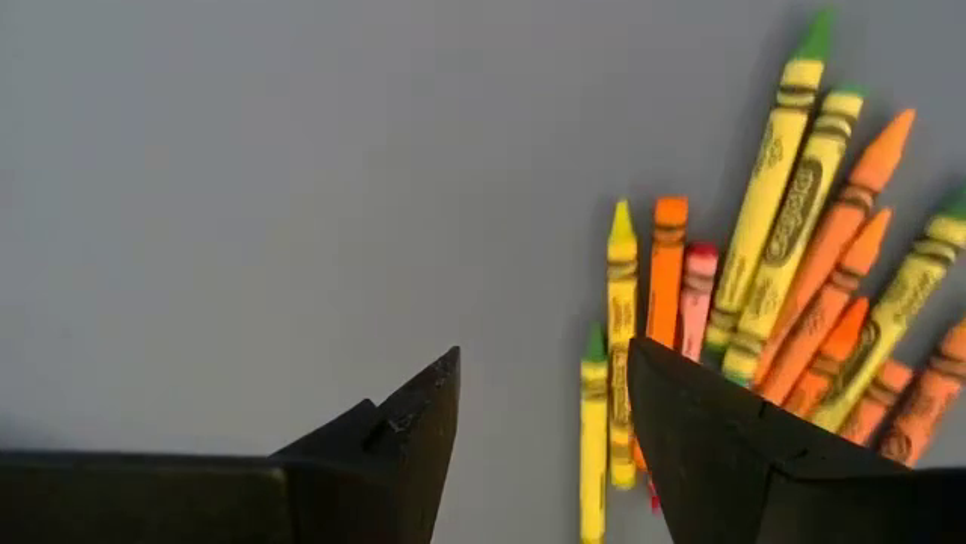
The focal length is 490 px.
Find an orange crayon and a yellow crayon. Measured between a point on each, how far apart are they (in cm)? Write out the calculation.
Orange crayon: at (850, 209), depth ≈ 12.9 cm
Yellow crayon: at (823, 151), depth ≈ 12.5 cm
Offset in the image plane ≈ 1.7 cm
Depth offset = 12.9 − 12.5 = 0.4 cm
Total distance = √(offset in the image plane² + depth offset²) = √(1.7² + 0.4²) = 1.7 cm
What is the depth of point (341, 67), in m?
0.146
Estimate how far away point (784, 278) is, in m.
0.133
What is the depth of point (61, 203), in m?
0.172
